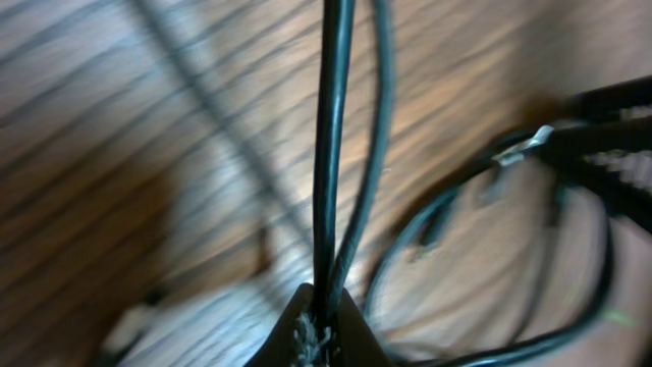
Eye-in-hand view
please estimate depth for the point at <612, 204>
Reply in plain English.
Roughly 5.8 inches from the viewpoint.
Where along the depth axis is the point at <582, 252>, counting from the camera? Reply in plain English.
Somewhere near 8.8 inches.
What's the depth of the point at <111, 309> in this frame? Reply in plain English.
About 3.4 inches from the camera.
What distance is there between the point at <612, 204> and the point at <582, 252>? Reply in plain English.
Around 3.8 inches.
